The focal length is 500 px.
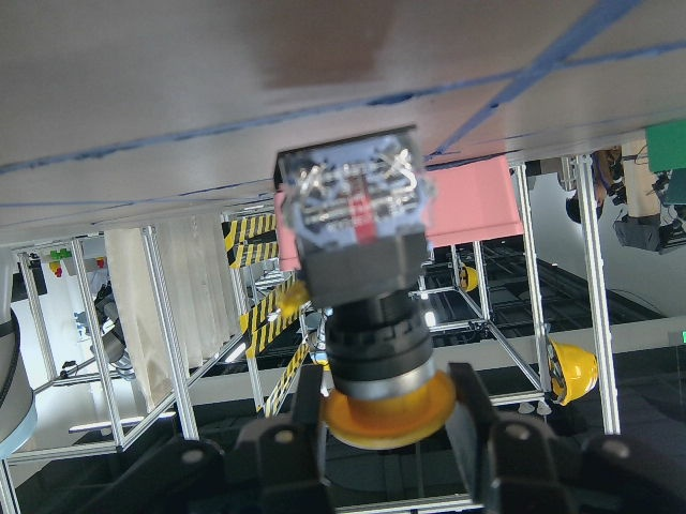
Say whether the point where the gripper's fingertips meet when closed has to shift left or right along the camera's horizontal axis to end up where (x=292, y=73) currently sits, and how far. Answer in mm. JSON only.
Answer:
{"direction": "left", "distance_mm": 24}

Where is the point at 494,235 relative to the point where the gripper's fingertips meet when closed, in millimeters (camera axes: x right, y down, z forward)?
(167, -64, 465)

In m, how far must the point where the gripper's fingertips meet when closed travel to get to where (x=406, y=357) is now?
0.030

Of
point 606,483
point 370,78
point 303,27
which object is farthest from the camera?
point 370,78

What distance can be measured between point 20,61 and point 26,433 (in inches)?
25.88

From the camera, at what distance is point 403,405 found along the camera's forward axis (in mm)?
134

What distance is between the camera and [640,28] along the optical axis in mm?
108

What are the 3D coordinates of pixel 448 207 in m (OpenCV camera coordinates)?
(0.121, -0.060, 0.627)

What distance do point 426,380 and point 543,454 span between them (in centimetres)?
4.2

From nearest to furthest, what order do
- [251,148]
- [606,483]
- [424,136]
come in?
[606,483] < [251,148] < [424,136]

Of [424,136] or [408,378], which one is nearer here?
[408,378]

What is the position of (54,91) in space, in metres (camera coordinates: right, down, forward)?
(-0.053, -0.029, 0.088)

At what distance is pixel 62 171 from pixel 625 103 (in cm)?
26.7

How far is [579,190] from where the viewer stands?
1.242 m

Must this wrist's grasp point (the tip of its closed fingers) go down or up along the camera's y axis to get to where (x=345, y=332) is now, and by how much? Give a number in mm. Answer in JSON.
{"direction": "up", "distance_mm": 18}

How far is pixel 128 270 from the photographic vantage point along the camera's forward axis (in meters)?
1.925

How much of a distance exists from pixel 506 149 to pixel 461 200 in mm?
112

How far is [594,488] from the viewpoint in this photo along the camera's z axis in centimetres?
9.8

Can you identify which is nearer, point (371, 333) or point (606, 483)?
point (606, 483)

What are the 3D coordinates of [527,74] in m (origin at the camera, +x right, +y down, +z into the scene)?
(0.051, -0.052, 0.144)

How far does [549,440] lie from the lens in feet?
0.346

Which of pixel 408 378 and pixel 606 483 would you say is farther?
pixel 408 378

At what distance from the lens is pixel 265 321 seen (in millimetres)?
1925

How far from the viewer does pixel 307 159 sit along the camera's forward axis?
0.122m

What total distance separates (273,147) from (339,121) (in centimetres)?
5.2

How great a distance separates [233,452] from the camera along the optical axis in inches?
4.22

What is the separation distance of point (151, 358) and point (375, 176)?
216.7 centimetres
